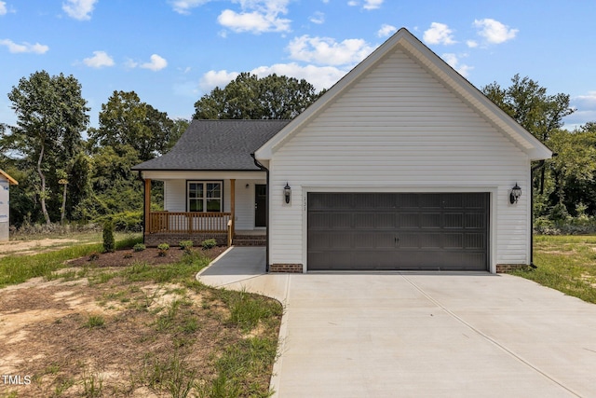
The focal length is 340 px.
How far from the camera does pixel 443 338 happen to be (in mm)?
4617

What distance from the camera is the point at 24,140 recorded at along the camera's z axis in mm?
20641

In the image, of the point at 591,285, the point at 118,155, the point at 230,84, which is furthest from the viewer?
the point at 230,84

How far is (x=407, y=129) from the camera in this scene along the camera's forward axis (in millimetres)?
8586

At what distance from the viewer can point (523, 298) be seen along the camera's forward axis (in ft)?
21.3

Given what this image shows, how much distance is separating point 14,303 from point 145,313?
2.88 m

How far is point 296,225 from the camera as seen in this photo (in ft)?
28.5

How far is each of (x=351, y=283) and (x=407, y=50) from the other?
5.91 meters

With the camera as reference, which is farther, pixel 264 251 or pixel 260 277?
pixel 264 251

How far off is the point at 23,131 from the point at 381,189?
2260cm

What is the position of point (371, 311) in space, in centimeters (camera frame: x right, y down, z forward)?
(125, 193, 575)

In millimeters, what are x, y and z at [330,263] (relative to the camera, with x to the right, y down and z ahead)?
(856, 1712, 8938)

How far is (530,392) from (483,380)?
1.33 ft

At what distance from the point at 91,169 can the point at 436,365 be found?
80.0ft

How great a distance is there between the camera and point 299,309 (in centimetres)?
585

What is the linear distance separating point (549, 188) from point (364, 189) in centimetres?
2317

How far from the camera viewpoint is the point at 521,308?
5898mm

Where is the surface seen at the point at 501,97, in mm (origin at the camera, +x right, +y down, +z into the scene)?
(16058, -8011, 26469)

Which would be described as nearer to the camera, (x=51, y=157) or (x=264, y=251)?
(x=264, y=251)

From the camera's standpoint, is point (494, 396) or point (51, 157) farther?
point (51, 157)

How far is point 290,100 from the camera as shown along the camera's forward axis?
4197 cm

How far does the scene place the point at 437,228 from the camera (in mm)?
8844

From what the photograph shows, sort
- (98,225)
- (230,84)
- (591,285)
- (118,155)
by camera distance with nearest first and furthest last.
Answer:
(591,285), (98,225), (118,155), (230,84)
